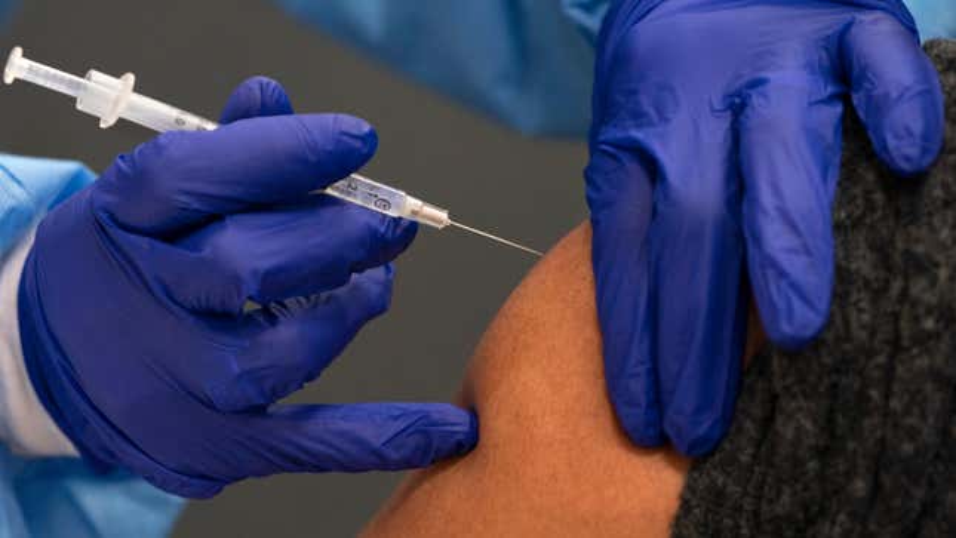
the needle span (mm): 27
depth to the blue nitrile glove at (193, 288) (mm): 380
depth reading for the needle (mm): 410
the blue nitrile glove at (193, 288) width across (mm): 98
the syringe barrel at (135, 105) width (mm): 7
